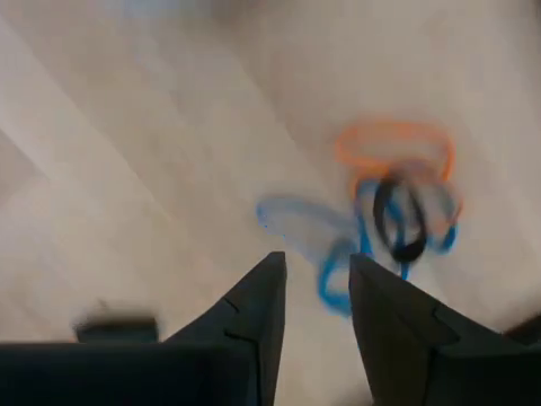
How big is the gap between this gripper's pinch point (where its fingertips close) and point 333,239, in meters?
0.137

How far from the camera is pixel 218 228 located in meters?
0.242

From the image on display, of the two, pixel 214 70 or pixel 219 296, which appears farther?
pixel 219 296

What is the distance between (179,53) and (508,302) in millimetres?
278

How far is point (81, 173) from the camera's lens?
0.232 metres

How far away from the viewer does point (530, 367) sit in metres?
0.038

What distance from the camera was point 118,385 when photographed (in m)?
0.036

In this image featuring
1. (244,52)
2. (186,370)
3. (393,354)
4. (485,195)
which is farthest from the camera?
(485,195)

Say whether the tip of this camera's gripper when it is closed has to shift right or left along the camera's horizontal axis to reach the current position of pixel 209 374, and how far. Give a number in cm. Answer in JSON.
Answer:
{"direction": "left", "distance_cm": 2.1}

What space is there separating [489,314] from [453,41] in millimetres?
191

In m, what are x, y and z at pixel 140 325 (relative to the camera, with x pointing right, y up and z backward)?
(-0.092, -0.086, -0.261)

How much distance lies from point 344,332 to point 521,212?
5.77 inches

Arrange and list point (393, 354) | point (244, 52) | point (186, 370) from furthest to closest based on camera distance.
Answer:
point (244, 52)
point (393, 354)
point (186, 370)

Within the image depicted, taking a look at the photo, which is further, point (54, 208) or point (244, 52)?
point (54, 208)

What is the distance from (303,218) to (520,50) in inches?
6.37

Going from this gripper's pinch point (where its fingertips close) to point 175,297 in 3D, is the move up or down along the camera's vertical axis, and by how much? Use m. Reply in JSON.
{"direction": "down", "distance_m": 0.047}

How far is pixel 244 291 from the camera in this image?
7.7cm

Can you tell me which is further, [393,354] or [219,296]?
[219,296]

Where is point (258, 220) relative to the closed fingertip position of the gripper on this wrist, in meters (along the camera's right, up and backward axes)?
(-0.023, 0.008, -0.131)

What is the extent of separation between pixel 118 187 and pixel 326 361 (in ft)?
0.632

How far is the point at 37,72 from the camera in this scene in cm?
21.4

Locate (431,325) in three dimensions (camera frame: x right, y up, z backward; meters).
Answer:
(0.029, -0.022, -0.063)

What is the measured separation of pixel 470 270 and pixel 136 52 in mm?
256

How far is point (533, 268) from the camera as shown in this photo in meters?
0.247

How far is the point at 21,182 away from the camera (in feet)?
0.768

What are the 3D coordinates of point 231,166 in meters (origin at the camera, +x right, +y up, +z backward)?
(-0.024, 0.023, -0.229)

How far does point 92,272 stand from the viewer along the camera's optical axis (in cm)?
25.2
